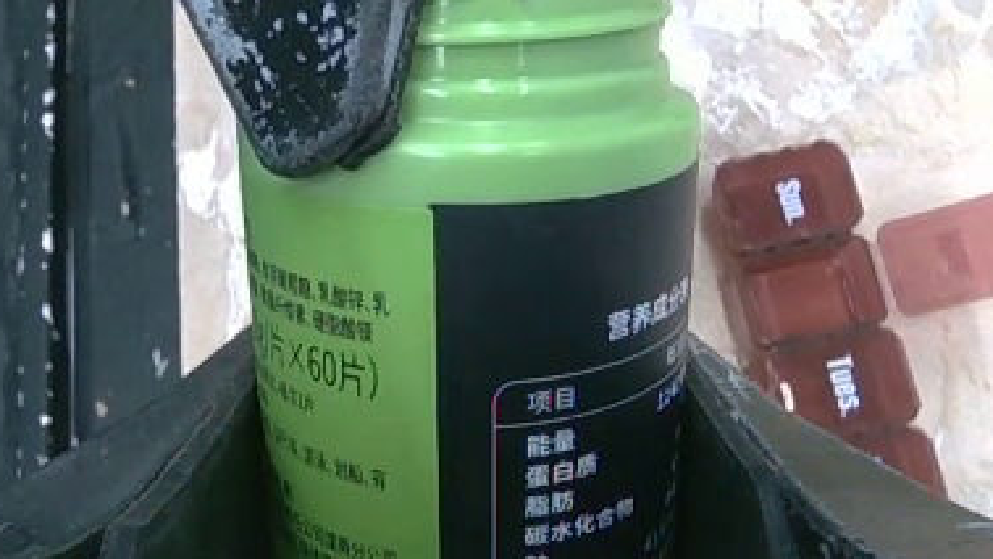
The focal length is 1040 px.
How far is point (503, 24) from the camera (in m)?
0.089
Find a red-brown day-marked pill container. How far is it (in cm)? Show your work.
Location: (789, 195)
Edges: (718, 213), (854, 182)
Size in the image = √((854 - 718)² + (213 - 182)²) = 139 px
Real size ≈ 4.1 cm
Depth = focal length · real size / size in the image = 1040 · 4.1 / 139 = 30.7 cm
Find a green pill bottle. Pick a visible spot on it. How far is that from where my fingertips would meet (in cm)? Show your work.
Where the fingertips would meet: pixel (476, 347), depth ≈ 14.9 cm
Green pill bottle: pixel (468, 297), depth ≈ 9.3 cm
Forward = object depth - fingertip depth = 9.3 - 14.9 = -5.6 cm
Right of the fingertips ≈ 0.0 cm
Down from the fingertips ≈ -1.1 cm
Distance = √(forward² + right² + down²) = √((-5.6)² + 0.0² + (-1.1)²) = 5.7 cm
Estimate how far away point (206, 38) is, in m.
0.091
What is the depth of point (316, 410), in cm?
10.1
